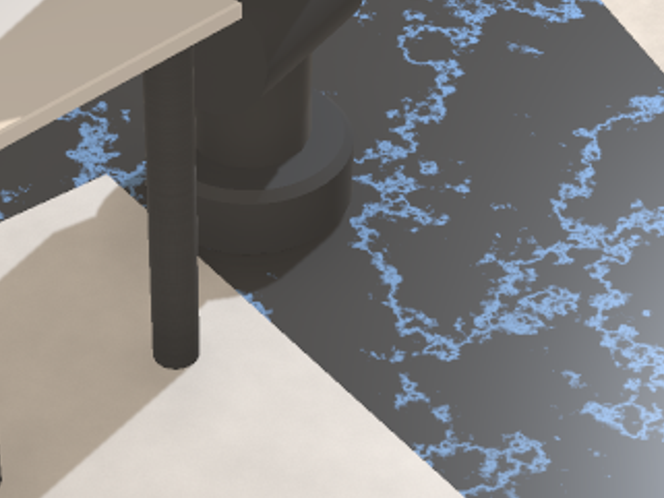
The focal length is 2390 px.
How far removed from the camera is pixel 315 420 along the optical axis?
929 millimetres

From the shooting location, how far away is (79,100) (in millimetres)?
794

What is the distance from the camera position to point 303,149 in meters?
1.000

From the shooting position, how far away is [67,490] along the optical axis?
0.898 m

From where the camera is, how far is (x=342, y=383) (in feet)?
3.100
